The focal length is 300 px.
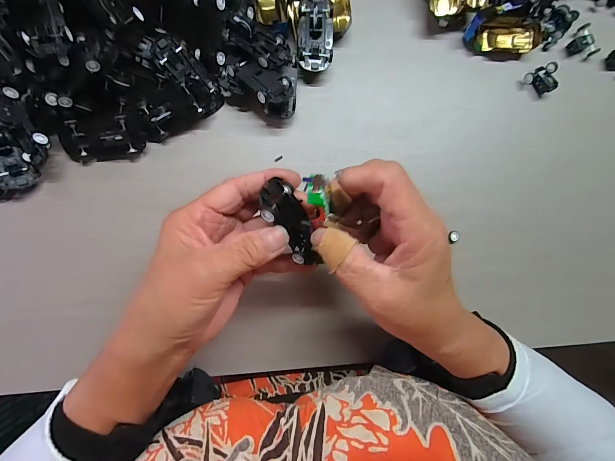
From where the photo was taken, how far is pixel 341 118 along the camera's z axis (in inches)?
11.45

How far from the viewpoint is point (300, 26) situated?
0.897 feet

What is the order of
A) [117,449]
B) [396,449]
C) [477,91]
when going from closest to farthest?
[396,449]
[117,449]
[477,91]

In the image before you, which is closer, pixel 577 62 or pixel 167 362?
pixel 167 362

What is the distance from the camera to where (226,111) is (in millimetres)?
277

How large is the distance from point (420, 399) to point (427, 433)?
2.4 cm

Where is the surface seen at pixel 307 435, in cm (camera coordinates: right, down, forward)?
(0.0, 12.7, 18.7)

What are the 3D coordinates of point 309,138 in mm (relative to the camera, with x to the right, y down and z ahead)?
(1, -87, 287)

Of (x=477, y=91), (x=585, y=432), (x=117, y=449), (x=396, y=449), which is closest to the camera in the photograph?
(x=396, y=449)

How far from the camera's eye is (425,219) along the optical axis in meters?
0.163

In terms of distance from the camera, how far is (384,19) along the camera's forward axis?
0.296 meters

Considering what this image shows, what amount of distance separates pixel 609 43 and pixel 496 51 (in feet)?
0.433

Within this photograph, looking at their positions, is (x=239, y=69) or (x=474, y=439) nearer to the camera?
(x=474, y=439)

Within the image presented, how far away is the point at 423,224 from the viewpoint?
0.532ft

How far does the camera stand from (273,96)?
0.814 feet

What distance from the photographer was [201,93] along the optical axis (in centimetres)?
25.7

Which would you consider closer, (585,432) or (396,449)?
(396,449)

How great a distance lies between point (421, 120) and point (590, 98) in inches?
8.09

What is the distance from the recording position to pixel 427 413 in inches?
7.62

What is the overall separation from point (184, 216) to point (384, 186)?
12.0 centimetres

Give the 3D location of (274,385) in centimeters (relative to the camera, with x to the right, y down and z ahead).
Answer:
(-3.1, 14.3, 28.0)

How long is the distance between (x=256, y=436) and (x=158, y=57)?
11.41 inches

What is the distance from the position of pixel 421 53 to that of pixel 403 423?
12.63 inches
